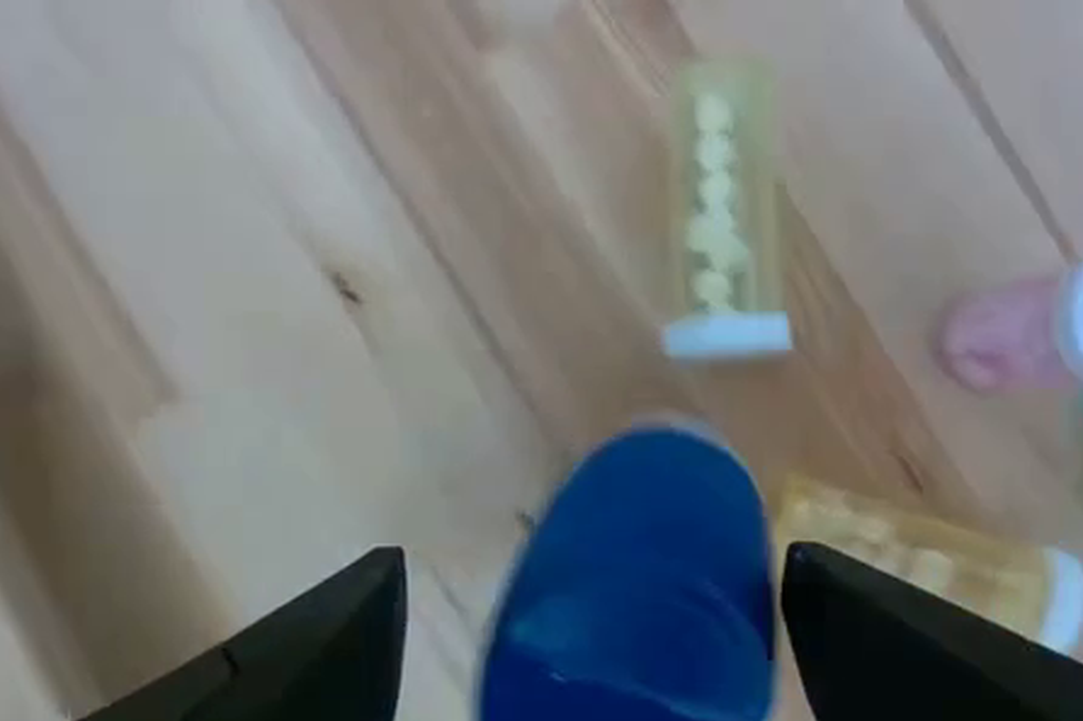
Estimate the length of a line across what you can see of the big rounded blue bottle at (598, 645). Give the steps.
Actual span ≈ 3.8 cm
Edge pixels: (489, 645), (773, 645)
Span in pixels = 773 − 489 = 284 px
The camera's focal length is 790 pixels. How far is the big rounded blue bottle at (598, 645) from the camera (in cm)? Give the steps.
Depth = focal length × actual span ÷ span in pixels = 790 × 3.8 ÷ 284 = 10.6 cm
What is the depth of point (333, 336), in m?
0.201
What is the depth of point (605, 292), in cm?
19.1
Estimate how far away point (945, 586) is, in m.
0.174
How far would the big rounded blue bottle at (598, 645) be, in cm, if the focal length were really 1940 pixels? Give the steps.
Depth = focal length × actual span ÷ span in pixels = 1940 × 3.8 ÷ 284 = 26.0 cm
